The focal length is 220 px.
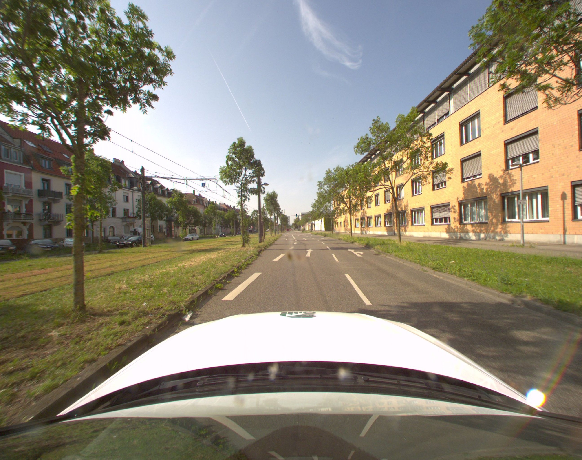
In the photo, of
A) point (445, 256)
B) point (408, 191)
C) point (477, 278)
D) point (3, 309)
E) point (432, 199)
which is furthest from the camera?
point (408, 191)

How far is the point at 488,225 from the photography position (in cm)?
1635

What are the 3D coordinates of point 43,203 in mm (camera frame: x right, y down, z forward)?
(-36257, -3602, 31378)

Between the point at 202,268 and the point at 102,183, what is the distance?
1580 centimetres

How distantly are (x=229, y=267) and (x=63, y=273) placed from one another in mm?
6754

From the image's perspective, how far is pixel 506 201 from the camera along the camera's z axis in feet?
50.1

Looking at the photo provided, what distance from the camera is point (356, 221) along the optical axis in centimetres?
4919

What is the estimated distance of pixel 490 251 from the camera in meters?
9.99

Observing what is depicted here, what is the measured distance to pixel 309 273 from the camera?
7.62 m

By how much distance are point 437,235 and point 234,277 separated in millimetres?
22133

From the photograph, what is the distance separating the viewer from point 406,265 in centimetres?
929

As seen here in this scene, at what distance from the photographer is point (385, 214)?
110 feet

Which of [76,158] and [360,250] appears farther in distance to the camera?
[360,250]

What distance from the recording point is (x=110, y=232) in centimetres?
4324

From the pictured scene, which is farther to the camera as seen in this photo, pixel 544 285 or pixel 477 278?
pixel 477 278

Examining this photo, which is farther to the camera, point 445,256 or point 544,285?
point 445,256

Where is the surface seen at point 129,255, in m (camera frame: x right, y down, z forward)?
(-11.84, 1.86, 15.57)

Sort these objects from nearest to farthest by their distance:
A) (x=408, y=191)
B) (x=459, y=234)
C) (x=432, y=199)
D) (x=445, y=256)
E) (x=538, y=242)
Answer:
(x=445, y=256) < (x=538, y=242) < (x=459, y=234) < (x=432, y=199) < (x=408, y=191)

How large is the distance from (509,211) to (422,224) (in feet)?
32.0

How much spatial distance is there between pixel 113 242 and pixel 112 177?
59.8ft

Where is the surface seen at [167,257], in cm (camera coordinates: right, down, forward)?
(-778, 172, 1331)

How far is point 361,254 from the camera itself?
532 inches

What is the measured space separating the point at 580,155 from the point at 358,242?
1412 centimetres
